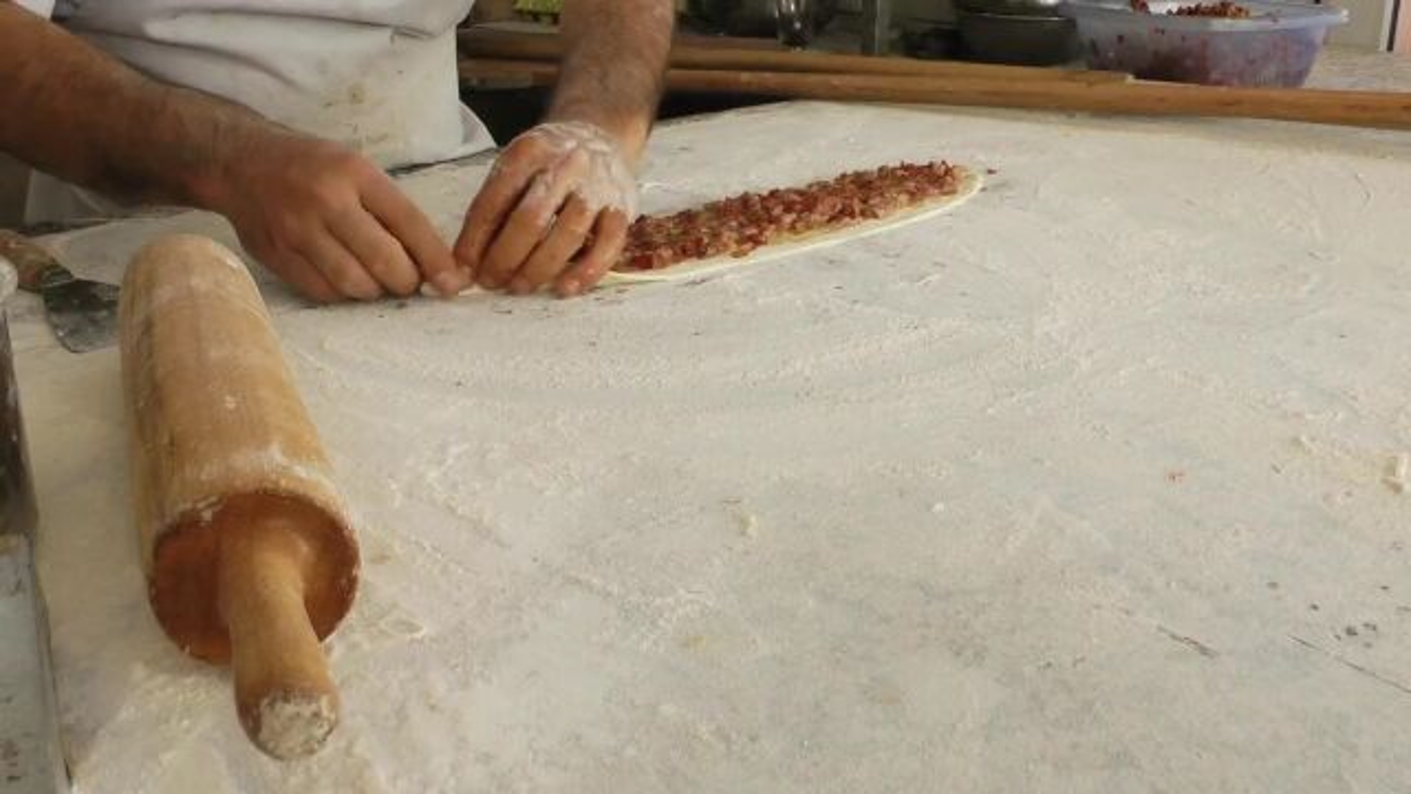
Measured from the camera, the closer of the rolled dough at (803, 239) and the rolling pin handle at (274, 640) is the rolling pin handle.
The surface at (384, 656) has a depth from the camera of 963mm.
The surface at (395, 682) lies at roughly 949mm from the camera.
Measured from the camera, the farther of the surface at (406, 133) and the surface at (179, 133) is the surface at (406, 133).
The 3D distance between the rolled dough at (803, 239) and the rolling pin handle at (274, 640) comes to 618mm.
